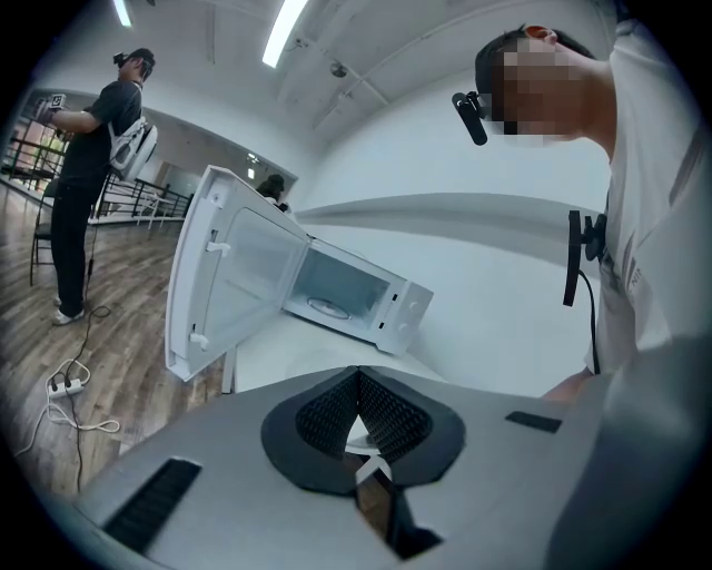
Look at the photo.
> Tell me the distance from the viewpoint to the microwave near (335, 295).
30.0 inches.
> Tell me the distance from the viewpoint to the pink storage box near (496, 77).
Not in frame.
